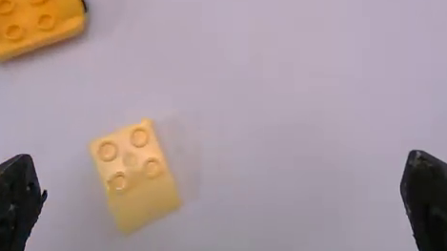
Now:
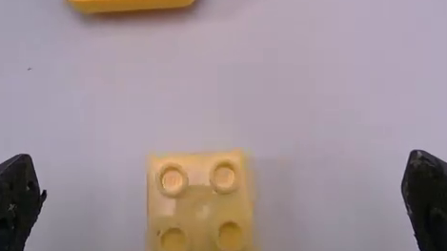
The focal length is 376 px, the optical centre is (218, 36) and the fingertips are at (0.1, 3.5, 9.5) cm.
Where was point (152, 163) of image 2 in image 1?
[91, 146]
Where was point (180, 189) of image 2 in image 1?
[114, 153]
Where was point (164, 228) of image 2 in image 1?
[110, 177]
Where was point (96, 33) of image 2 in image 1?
[14, 72]
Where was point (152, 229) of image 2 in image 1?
[103, 181]
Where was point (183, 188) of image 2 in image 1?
[116, 152]
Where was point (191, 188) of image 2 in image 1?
[120, 150]
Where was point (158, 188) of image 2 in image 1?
[100, 158]
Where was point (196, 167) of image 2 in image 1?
[120, 137]
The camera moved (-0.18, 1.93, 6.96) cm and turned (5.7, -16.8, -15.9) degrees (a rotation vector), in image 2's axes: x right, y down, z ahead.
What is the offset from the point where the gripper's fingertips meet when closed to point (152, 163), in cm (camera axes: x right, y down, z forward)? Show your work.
Same point in image 1: (91, 146)
Lens distortion: small
With the camera's turn undone = (91, 146) rotated by (-5.7, 16.8, 15.9) degrees = (174, 156)
Shift in x = 174 - 152 = 22 px
Pixels from centre = 174 - 218 = -44 px
Depth = (focal length * move right - pixels from centre * move ahead) / shift = (376 * (-0.18) - (-44) * 6.96) / 22 = (-67.68 - (-306.24)) / 22 = 238.56 / 22 = 10.8 cm
Right of the camera = (x - centre x) * depth / focal length = (152 - 218) * 10.8 / 376 = -1.9 cm
Down from the camera = (y - centre y) * depth / focal length = (163 - 36) * 10.8 / 376 = 3.6 cm
From the fingertips = (right, down, depth) - fingertips = (-1.9, 3.6, 10.8) - (0.1, 3.5, 9.5) = (-2.0, 0.1, 1.3) cm
Between the fingers? maybe
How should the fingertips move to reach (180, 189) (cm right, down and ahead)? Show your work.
Same point in image 1: (114, 153)
Lens distortion: small
With the camera's turn undone = (114, 153) rotated by (-5.7, 16.8, 15.9) degrees = (192, 170)
Shift in y = 170 - 189 = -19 px
Pixels from centre = 170 - 36 = 134 px
Depth = (focal length * move down - pixels from centre * move ahead) / shift = (376 * 1.93 - 134 * 6.96) / (-19) = (725.68 - 932.64) / (-19) = -206.96 / (-19) = 10.9 cm
Right of the camera = (x - centre x) * depth / focal length = (180 - 218) * 10.9 / 376 = -1.1 cm
Down from the camera = (y - centre y) * depth / focal length = (189 - 36) * 10.9 / 376 = 4.4 cm
From the fingertips = (right, down, depth) - fingertips = (-1.1, 4.4, 10.9) - (0.1, 3.5, 9.5) = (-1.2, 0.9, 1.4) cm
Between the fingers? maybe
